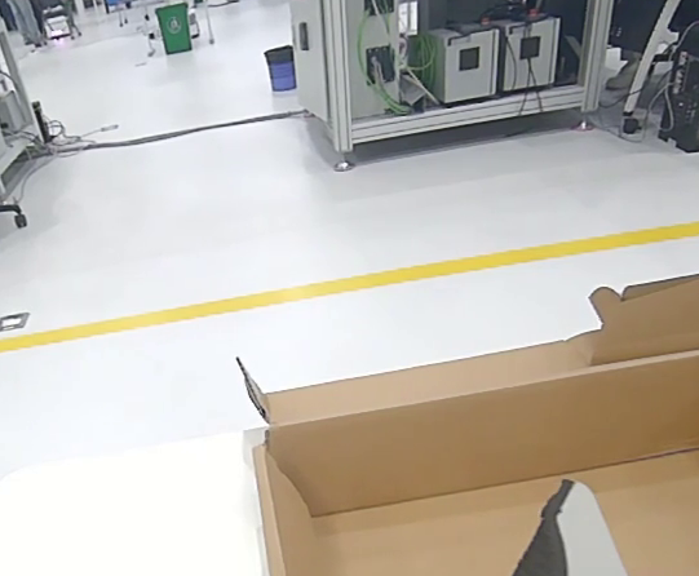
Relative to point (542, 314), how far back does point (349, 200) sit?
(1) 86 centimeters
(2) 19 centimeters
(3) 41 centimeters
(1)
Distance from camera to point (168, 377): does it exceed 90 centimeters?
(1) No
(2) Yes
(2)
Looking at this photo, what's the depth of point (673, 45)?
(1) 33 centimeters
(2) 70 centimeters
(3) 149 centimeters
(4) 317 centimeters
(4)
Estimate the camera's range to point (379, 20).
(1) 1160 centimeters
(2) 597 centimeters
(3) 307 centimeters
(3)
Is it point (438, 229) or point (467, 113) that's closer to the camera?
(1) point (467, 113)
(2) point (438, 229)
(2)
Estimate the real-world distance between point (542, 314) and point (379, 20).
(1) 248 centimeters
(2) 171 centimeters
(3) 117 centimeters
(2)
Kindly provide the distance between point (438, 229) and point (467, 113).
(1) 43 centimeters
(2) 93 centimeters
(2)
